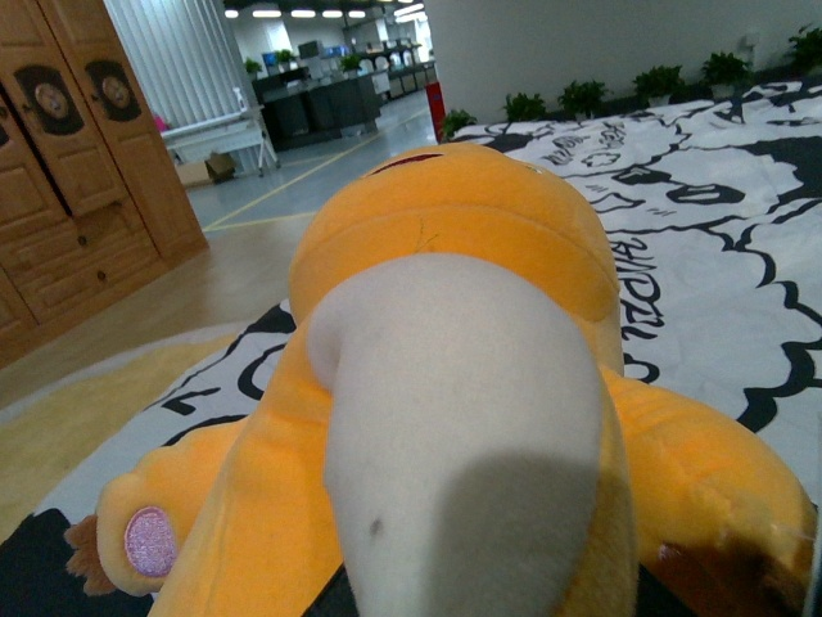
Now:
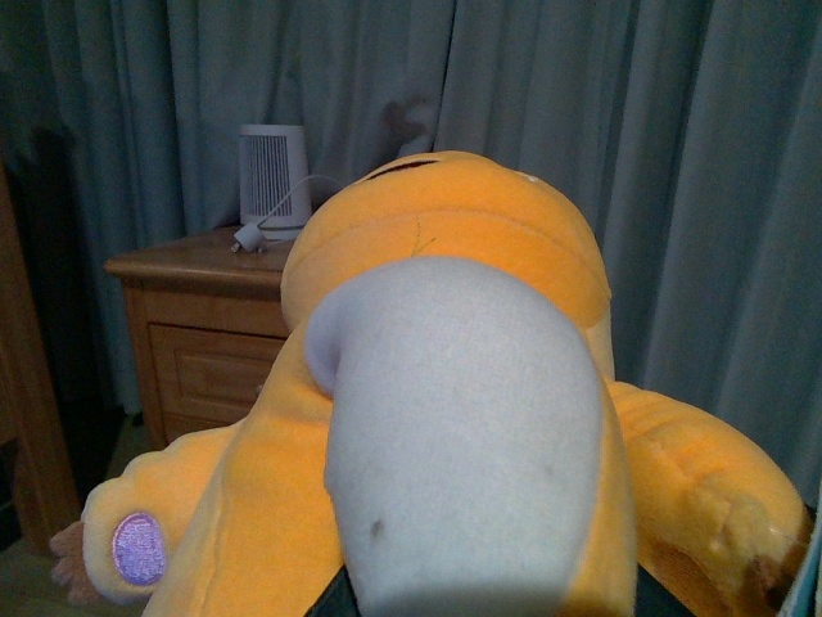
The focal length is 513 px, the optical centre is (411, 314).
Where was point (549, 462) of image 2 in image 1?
moved
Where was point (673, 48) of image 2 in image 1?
out of view
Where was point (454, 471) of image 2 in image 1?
moved
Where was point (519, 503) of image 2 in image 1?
moved
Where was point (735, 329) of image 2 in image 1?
out of view
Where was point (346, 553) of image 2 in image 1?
on the gripper
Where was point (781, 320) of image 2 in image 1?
out of view
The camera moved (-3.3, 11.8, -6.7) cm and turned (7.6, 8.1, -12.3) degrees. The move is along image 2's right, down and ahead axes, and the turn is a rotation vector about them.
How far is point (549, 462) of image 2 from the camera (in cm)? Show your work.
In image 1: it moved, so can't triangulate
Estimated depth: about 6.8 cm
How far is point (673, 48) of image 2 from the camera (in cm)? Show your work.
In image 1: out of view, so can't triangulate
Estimated depth: about 78.7 cm
